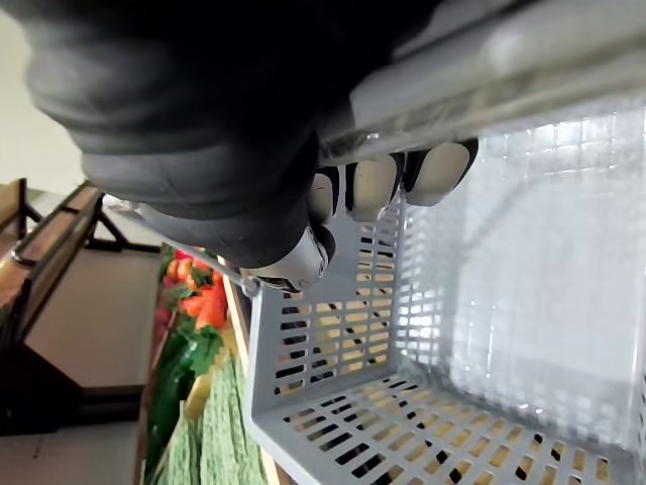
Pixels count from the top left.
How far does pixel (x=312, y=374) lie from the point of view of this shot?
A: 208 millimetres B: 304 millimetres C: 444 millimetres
B: 304 millimetres
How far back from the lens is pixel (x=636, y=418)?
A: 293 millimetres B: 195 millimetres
B: 195 millimetres
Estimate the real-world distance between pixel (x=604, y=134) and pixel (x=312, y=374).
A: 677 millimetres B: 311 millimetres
B: 311 millimetres
